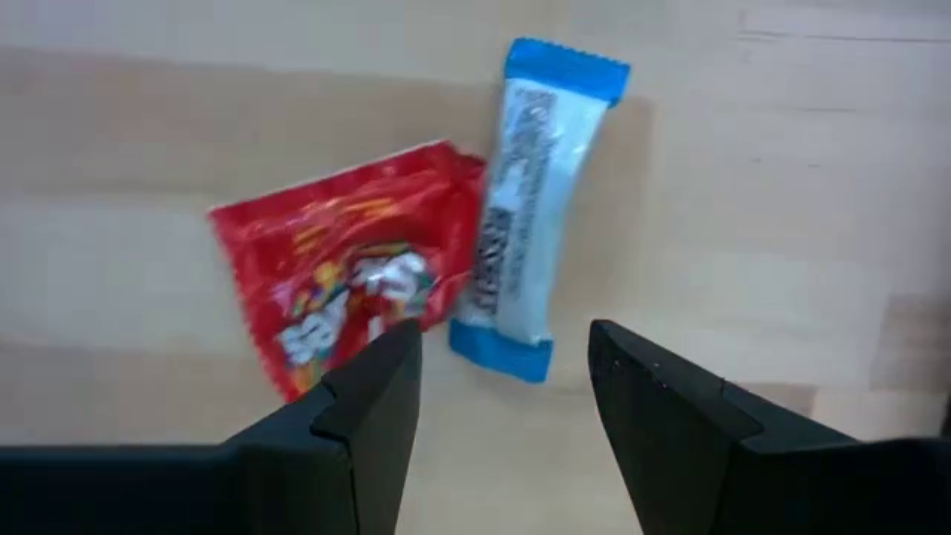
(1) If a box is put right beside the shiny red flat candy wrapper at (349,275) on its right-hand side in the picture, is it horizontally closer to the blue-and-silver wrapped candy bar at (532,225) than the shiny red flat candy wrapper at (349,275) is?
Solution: yes
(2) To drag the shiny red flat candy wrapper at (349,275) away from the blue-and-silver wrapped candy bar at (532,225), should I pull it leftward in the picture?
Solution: yes
